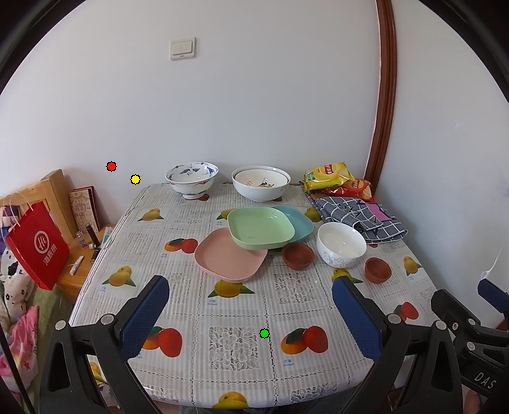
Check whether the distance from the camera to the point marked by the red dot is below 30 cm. no
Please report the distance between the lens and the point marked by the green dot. around 29.1 cm
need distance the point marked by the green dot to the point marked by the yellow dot around 74.7 cm
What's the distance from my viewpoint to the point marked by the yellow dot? around 70.4 cm
